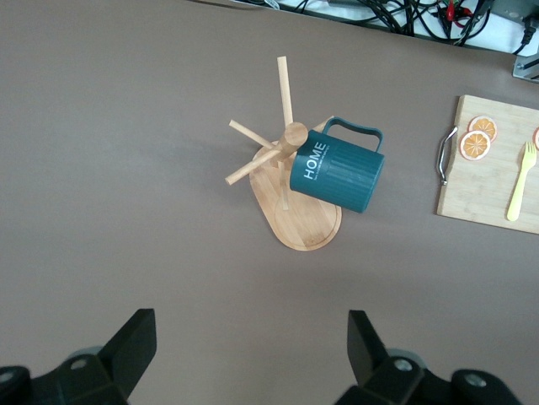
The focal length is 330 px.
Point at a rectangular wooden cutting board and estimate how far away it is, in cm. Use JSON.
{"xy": [476, 194], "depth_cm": 63.6}
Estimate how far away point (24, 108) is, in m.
0.585
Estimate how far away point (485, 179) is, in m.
0.636
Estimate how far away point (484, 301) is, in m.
0.664
